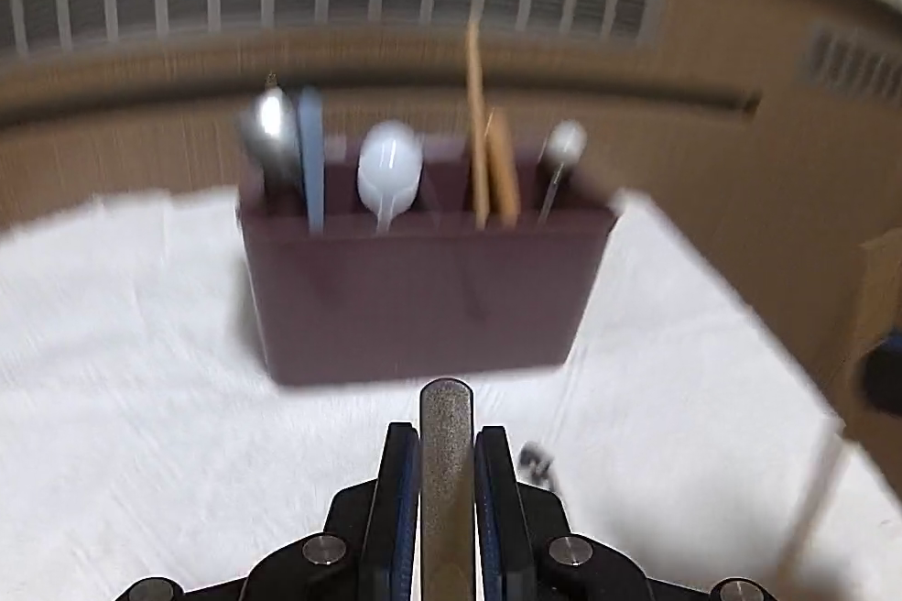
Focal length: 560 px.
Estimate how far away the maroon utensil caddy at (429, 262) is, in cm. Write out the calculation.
Actual size ≈ 17.3 cm
Edges: (249, 276), (604, 249)
Size in pixels = √((604 - 249)² + (276 - 249)²) = 356 px
Distance = focal length × actual size / size in pixels = 560 × 17.3 / 356 = 27.2 cm
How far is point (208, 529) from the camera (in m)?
0.23
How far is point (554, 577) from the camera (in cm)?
7.7
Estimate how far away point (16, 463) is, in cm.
22.6
